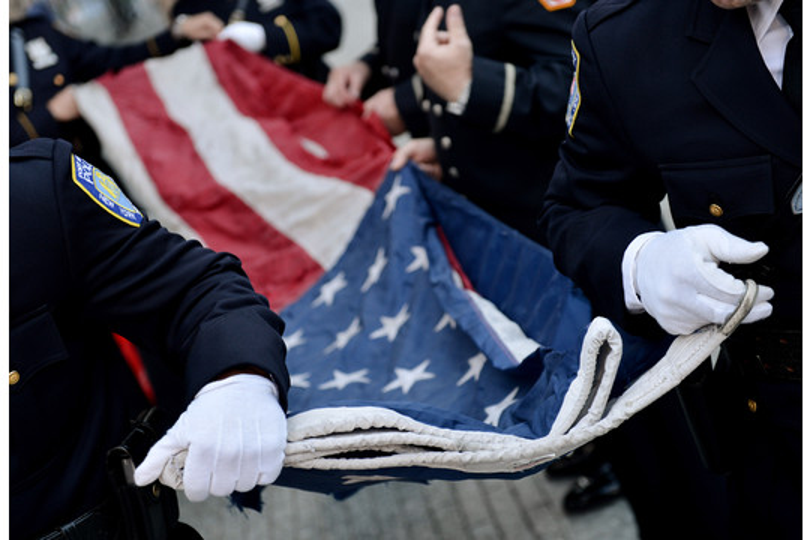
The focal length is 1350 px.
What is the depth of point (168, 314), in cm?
153.3
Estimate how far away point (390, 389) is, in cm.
184.5
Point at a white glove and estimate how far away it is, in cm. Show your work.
Pixel: (221, 441)
Opposite edges: (138, 485), (279, 405)
Span in pixels = sqrt((279 - 138)^2 + (485 - 405)^2) = 162 px
Real span: about 16.6 cm
Depth = focal length * real span / span in pixels = 1350 * 16.6 / 162 = 138.3 cm
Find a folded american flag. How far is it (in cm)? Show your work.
Pixel: (374, 281)
Opposite edges: (104, 78), (581, 443)
Span in pixels = sqrt((581 - 104)^2 + (443 - 78)^2) = 601 px
Real span: about 91.0 cm
Depth = focal length * real span / span in pixels = 1350 * 91.0 / 601 = 204.4 cm
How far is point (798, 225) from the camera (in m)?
1.404
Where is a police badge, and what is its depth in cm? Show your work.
Pixel: (105, 192)
Opposite edges: (71, 162), (140, 224)
Span in pixels = sqrt((140 - 71)^2 + (224 - 162)^2) = 93 px
Real span: about 10.4 cm
Depth = focal length * real span / span in pixels = 1350 * 10.4 / 93 = 151.0 cm
